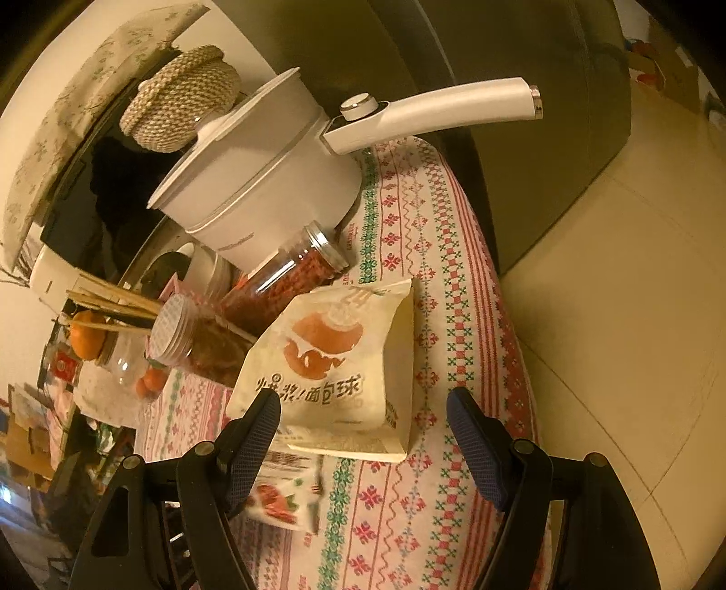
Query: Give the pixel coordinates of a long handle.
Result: (446, 110)
